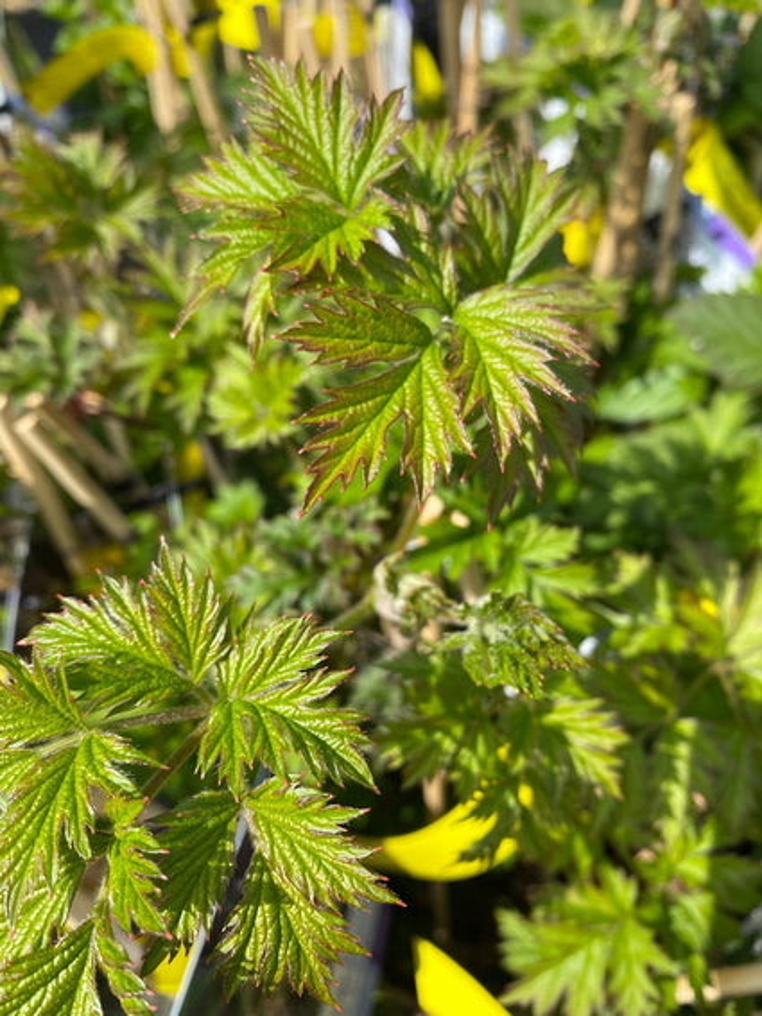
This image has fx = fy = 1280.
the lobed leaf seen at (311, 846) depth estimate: 0.344 m
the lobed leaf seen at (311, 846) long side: 0.047 m
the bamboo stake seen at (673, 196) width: 0.009 m
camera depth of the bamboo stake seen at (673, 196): 0.714 m
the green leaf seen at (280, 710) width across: 0.043 m
